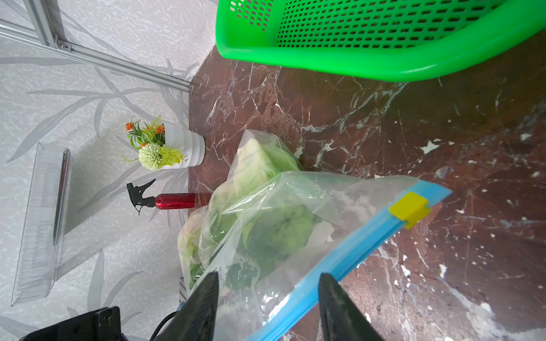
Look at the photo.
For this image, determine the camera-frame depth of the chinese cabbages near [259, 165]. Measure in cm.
25.6 cm
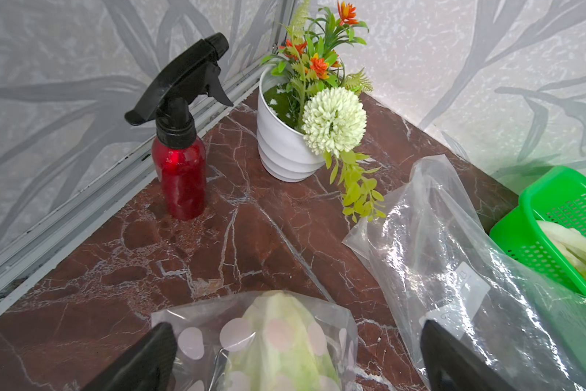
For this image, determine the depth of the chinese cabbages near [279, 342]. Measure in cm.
19.8 cm
